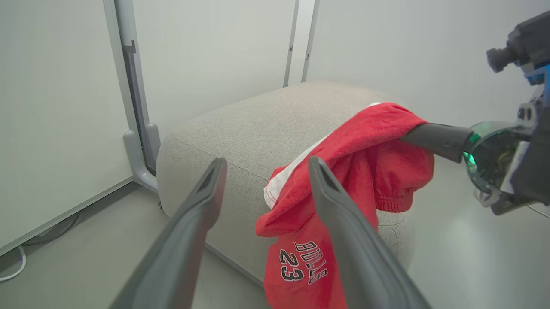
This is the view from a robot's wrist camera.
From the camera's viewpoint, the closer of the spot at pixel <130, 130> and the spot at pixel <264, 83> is the spot at pixel <130, 130>.
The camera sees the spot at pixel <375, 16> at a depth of 1.068 metres.
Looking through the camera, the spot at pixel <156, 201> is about 0.728 metres away.
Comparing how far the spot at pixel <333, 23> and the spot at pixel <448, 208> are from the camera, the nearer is the spot at pixel <448, 208>.
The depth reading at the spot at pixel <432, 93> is 1.069 metres.
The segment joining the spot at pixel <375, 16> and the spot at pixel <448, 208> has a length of 0.987 metres.
